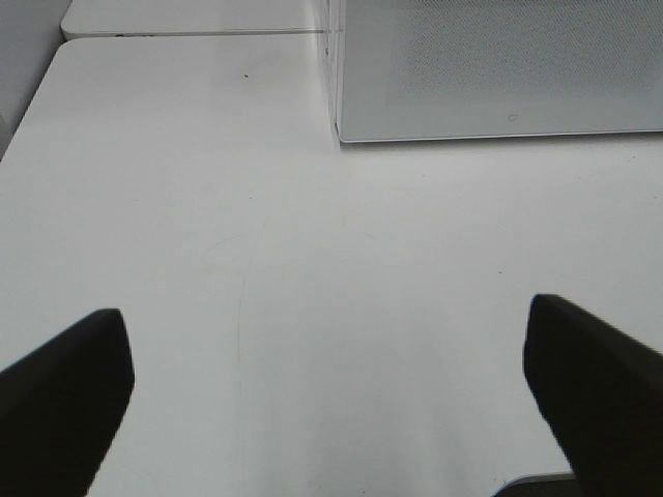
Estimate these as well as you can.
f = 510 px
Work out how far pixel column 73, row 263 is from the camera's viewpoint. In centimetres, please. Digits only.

44.4

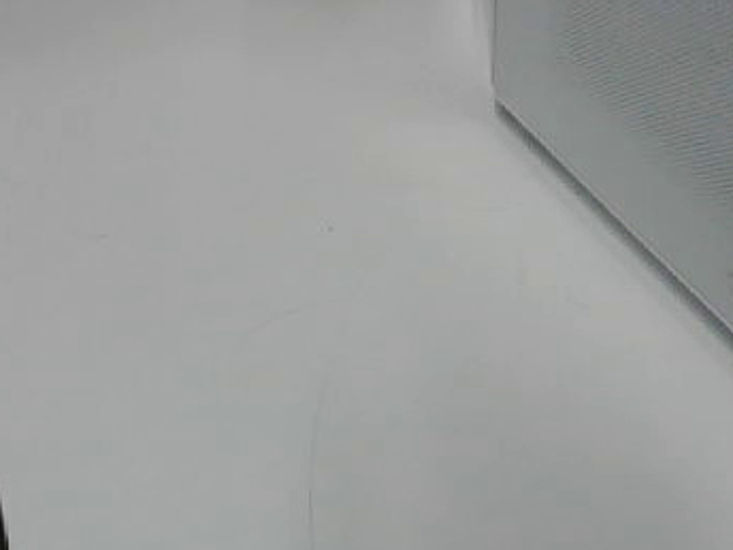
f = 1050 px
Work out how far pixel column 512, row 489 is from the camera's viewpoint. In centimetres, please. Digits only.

39.6

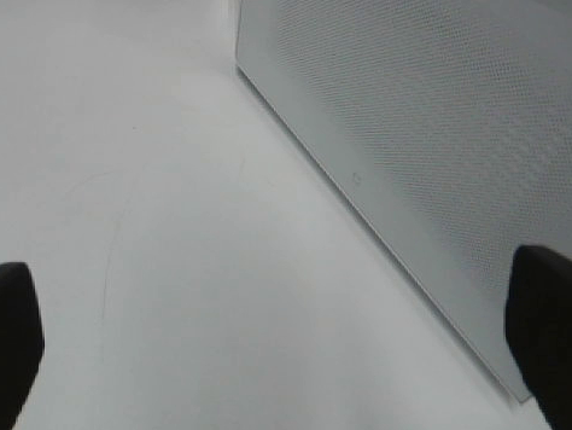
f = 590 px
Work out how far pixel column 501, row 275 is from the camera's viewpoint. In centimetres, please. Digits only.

35.6

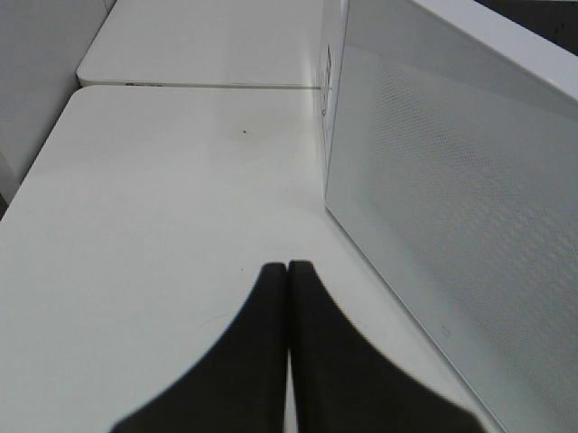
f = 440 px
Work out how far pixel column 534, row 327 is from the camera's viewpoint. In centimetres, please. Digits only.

27.4

